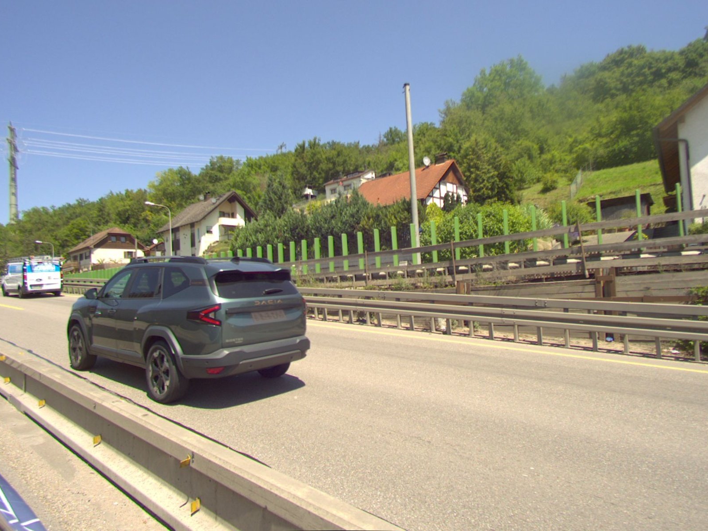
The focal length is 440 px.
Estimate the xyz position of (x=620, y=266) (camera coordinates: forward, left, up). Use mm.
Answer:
(8977, -5350, -12)

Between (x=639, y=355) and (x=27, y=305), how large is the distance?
2397cm

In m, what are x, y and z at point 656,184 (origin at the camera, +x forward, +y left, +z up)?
(37.52, -25.30, 6.63)

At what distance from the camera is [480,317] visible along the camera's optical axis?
31.4 ft

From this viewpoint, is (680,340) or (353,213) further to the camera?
(353,213)

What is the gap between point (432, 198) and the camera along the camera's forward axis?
36633 mm

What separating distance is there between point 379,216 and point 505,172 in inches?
499

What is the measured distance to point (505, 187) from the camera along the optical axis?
30611 millimetres

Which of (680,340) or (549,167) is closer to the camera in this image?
(680,340)

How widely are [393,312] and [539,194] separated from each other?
1881 inches

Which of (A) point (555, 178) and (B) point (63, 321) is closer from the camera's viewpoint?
(B) point (63, 321)

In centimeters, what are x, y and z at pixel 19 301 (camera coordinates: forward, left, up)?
(2298, 1770, -185)

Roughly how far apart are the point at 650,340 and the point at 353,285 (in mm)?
7206

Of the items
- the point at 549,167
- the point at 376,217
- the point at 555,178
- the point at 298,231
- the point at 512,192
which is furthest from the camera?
the point at 549,167

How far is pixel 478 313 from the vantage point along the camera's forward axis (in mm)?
9630

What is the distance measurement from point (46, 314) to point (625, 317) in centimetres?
1798

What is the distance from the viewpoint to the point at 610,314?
8.06m

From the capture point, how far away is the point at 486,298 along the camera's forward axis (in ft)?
31.7

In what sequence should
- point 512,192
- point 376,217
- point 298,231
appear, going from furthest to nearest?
point 512,192 → point 298,231 → point 376,217

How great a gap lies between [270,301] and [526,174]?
52.7m

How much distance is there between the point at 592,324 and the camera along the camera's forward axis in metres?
8.14

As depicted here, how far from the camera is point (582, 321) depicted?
8.32 metres

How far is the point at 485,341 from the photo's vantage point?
939cm
